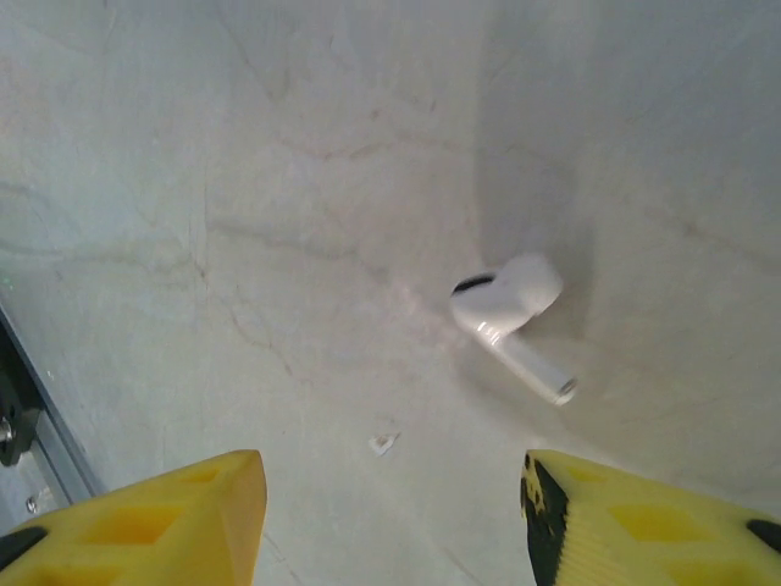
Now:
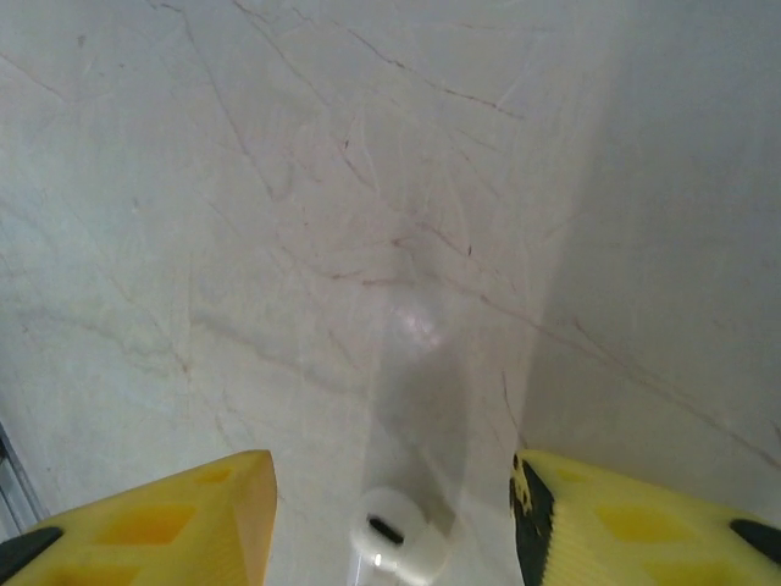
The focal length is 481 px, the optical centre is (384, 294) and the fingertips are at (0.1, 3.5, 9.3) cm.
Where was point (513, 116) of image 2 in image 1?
out of view
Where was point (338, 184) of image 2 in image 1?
[326, 76]
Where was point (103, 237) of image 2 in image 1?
[128, 173]
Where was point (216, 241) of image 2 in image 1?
[227, 151]
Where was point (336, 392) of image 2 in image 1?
[332, 259]
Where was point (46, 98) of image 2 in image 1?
[76, 59]
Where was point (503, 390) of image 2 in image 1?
[466, 219]
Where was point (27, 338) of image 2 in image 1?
[61, 286]
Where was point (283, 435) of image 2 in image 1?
[290, 312]
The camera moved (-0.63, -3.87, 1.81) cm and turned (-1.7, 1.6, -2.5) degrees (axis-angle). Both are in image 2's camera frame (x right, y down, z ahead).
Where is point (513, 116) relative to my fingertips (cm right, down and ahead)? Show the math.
Same point in image 1: out of view, so can't triangulate
Depth ≈ 8.5 cm
Right of the camera = (x − centre x) × depth / focal length = (513 − 384) × 8.5 / 481 = 2.3 cm
Down from the camera = (y − centre y) × depth / focal length = (116 − 294) × 8.5 / 481 = -3.1 cm
Offset = (right, down, depth) − fingertips = (2.3, -3.1, 8.5) − (0.1, 3.5, 9.3) = (2.2, -6.6, -0.8) cm
Between the fingers? no
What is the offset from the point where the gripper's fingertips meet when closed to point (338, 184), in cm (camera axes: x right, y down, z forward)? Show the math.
Same point in image 1: (326, 76)
Lens distortion: small
With the camera's turn undone = (326, 76) rotated by (1.7, -1.6, 2.5) degrees = (321, 55)
Parallax in y = 55 − 184 = -129 px
Pixels from centre = 55 − 294 = -239 px
Depth = (focal length × move down − pixels from centre × move ahead) / parallax = (481 × (-3.87) − (-239) × 1.81) / (-129) = (-1861.47 − (-432.59)) / (-129) = -1428.88 / (-129) = 11.1 cm
Right of the camera = (x − centre x) × depth / focal length = (338 − 384) × 11.1 / 481 = -1.1 cm
Down from the camera = (y − centre y) × depth / focal length = (184 − 294) × 11.1 / 481 = -2.5 cm
Offset = (right, down, depth) − fingertips = (-1.1, -2.5, 11.1) − (0.1, 3.5, 9.3) = (-1.2, -6.0, 1.8) cm
Between the fingers? no
